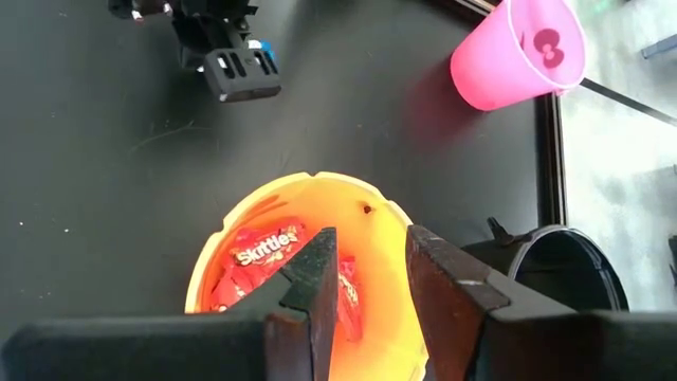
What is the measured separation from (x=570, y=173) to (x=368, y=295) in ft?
6.92

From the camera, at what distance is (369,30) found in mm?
456

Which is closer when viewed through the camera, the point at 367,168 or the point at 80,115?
the point at 80,115

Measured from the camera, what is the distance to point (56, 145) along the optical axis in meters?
0.29

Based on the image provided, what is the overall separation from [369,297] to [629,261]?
2438 millimetres

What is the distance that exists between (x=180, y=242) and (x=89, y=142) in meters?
0.12

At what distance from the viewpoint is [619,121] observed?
7.445ft

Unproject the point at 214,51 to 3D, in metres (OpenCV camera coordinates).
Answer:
(-0.088, -0.099, 0.246)

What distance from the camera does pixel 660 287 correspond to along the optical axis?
2.09 metres

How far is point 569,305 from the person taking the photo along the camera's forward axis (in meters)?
0.39

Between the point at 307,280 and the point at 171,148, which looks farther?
the point at 171,148

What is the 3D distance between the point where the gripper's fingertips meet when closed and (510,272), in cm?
22.3

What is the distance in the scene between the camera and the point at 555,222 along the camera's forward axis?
0.53 metres

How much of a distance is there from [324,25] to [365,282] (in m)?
0.31

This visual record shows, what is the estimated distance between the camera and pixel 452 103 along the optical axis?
19.37 inches

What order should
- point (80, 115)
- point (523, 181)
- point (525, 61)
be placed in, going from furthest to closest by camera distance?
point (523, 181), point (525, 61), point (80, 115)

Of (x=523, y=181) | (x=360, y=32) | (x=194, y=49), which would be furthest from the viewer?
(x=523, y=181)

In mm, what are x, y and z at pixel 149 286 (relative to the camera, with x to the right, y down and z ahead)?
(-163, 84, 298)

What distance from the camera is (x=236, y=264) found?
0.843 feet

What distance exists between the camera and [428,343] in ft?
0.29

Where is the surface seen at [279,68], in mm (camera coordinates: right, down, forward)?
(-65, -138, 391)

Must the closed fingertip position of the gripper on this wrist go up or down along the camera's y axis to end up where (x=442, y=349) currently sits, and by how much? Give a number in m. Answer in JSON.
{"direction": "down", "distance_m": 0.019}

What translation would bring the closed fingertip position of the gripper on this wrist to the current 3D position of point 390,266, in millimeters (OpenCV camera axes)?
(32, 42, 166)

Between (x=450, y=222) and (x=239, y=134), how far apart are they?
0.925 feet

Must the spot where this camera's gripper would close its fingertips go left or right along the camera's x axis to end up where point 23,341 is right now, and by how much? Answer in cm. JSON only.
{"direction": "left", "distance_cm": 4.2}

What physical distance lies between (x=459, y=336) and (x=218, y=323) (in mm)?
53
